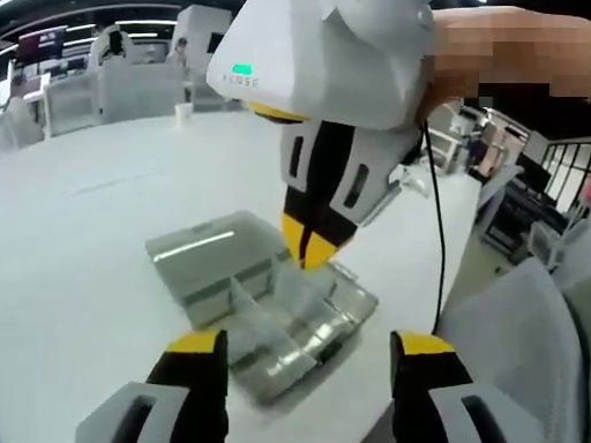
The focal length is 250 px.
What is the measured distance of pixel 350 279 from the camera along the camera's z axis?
0.865 ft

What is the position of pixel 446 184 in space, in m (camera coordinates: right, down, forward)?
(0.676, -0.174, 0.947)

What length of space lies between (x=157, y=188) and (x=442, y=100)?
1.538 ft

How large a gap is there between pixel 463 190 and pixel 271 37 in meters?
1.198

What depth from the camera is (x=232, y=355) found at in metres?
0.204

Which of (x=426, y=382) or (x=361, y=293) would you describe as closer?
(x=426, y=382)

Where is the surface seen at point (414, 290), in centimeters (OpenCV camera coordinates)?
(18.3, 10.5, 33.4)

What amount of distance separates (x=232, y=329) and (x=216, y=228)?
0.150 m

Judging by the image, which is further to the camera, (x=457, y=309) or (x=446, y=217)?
(x=446, y=217)

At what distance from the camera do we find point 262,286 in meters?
0.275

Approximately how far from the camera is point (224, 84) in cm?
6.9

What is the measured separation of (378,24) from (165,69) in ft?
4.395

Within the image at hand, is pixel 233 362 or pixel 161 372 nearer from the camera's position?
pixel 161 372

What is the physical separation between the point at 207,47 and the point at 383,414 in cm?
462.2

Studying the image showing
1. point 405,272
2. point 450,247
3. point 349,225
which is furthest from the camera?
point 450,247

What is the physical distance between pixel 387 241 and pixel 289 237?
311 millimetres

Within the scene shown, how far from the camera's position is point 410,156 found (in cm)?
11.7

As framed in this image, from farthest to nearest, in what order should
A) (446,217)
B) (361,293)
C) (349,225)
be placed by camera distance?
1. (446,217)
2. (361,293)
3. (349,225)

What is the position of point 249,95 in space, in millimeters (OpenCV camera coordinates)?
(-14, -38, 66)

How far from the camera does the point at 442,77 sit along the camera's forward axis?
8.5 centimetres

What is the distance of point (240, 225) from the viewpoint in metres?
0.351

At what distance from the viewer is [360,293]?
25.0cm

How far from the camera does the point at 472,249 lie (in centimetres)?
225.0
